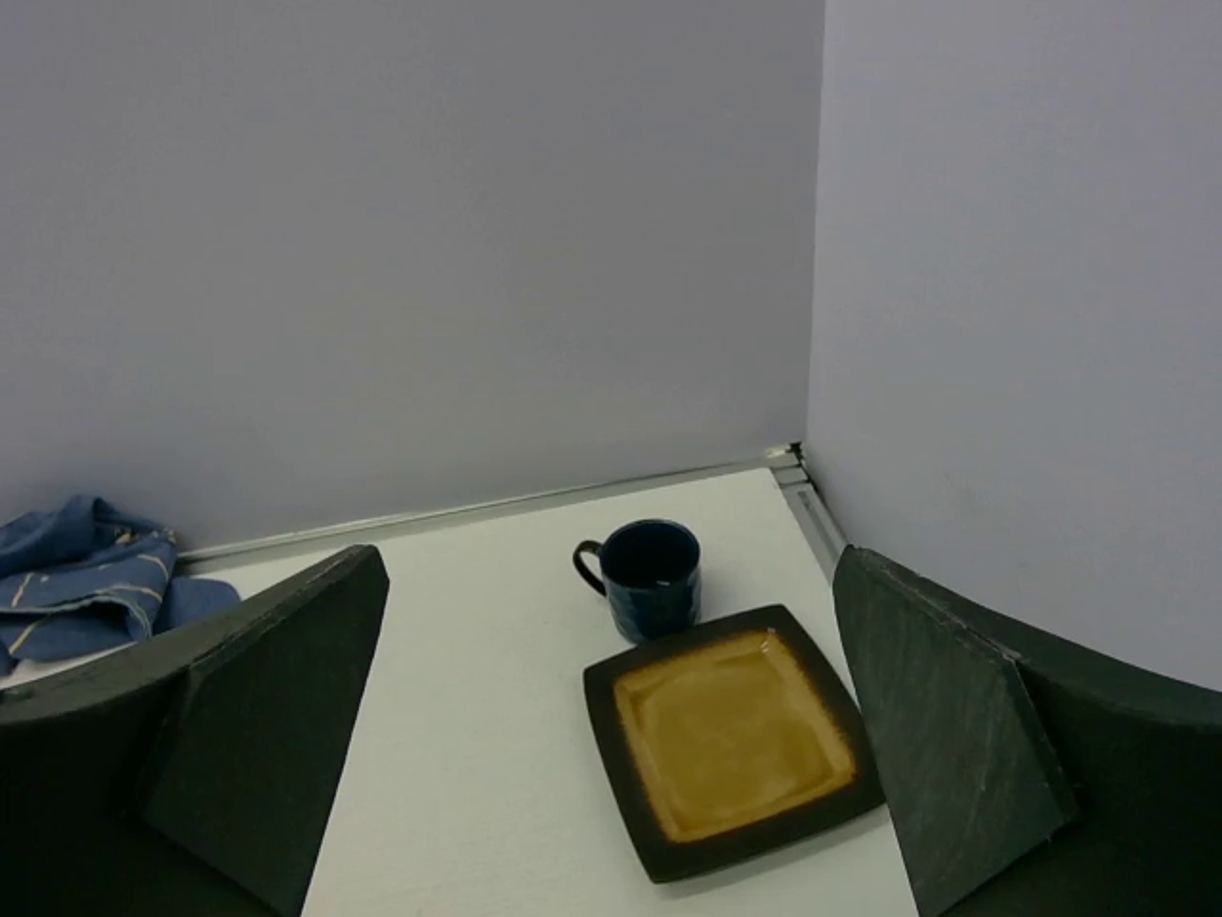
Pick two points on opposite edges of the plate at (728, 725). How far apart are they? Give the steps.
Real span ≈ 18.9 cm
Edge pixels: (695, 629), (768, 849)
Span in pixels = √((768 - 695)² + (849 - 629)²) = 232 px
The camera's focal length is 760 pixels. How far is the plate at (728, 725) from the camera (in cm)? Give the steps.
Distance = focal length · real span / span in pixels = 760 · 18.9 / 232 = 61.9 cm
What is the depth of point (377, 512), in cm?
88.0
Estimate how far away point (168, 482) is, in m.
0.813
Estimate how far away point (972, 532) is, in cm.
56.4
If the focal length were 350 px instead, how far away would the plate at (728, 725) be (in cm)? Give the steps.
Distance = focal length · real span / span in pixels = 350 · 18.9 / 232 = 28.5 cm
